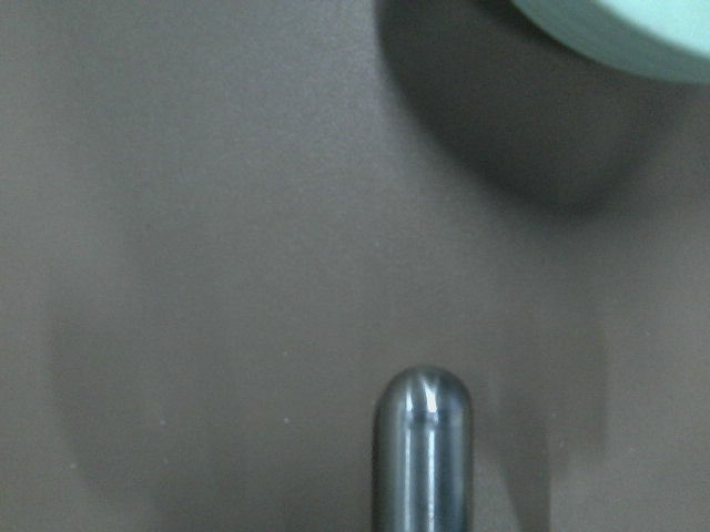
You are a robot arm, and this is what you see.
Give the depth of the spot at (492, 326) relative to the camera.
=> 14.9 cm
What's the z-distance of the spot at (203, 333) from the camera?
=> 14.6 cm
Quick one: depth of the spot at (497, 469)?
=> 15.0 cm
From where this photo was taken, how far away is the spot at (543, 484)?
=> 15.1 cm
How far is the spot at (342, 142) from where the picture was taken?
=> 14.5 cm
Estimate the camera's range to the spot at (600, 450).
=> 15.2 cm
What's the depth to the spot at (630, 360)?
=> 15.1 cm
